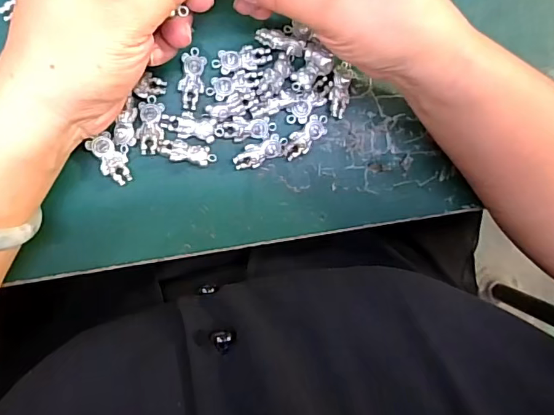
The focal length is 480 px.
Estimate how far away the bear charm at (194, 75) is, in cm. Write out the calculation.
Edges: (195, 48), (188, 111)
Physical size ≈ 3.6 cm
Size in pixels = √((195 - 188)² + (111 - 48)²) = 63 px
Distance = focal length · physical size / size in pixels = 480 · 3.6 / 63 = 27.4 cm
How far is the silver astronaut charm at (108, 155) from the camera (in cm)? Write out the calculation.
Edges: (95, 136), (126, 183)
Physical size ≈ 3.1 cm
Size in pixels = √((126 - 95)² + (183 - 136)²) = 56 px
Distance = focal length · physical size / size in pixels = 480 · 3.1 / 56 = 26.6 cm
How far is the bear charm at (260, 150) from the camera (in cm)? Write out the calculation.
Edges: (233, 163), (287, 142)
Physical size ≈ 3.4 cm
Size in pixels = √((287 - 233)² + (163 - 142)²) = 58 px
Distance = focal length · physical size / size in pixels = 480 · 3.4 / 58 = 28.1 cm
